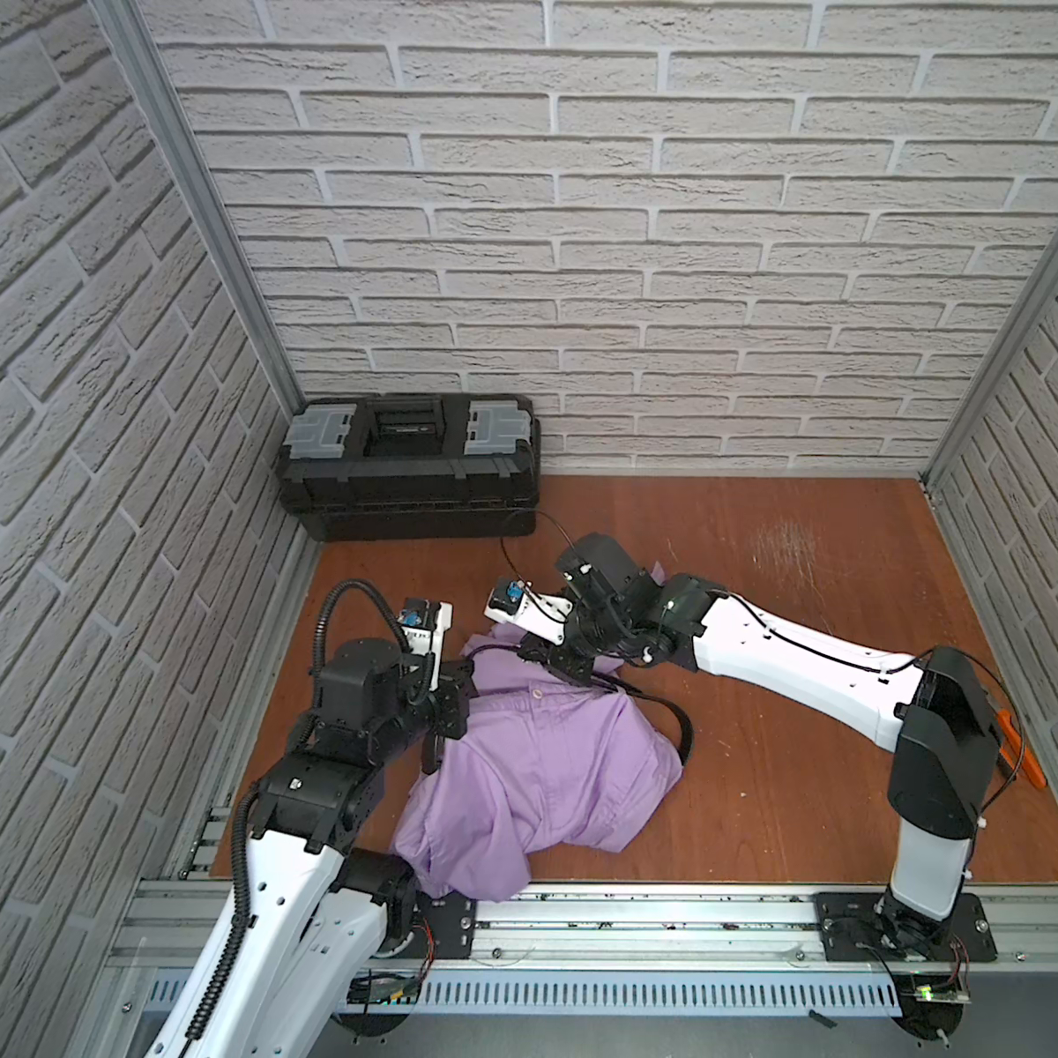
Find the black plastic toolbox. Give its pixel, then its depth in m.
(352, 467), 0.995 m
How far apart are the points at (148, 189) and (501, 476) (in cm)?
56.1
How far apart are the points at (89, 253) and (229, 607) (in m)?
0.50
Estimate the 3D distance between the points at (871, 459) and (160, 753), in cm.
125.7
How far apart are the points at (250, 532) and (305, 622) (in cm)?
16.8
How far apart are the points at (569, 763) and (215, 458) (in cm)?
65.9
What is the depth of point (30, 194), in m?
0.61
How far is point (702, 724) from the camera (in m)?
0.91
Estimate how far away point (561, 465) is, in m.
1.27
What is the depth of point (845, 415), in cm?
117.7
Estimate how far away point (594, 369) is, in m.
1.10
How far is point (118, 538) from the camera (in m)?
0.73
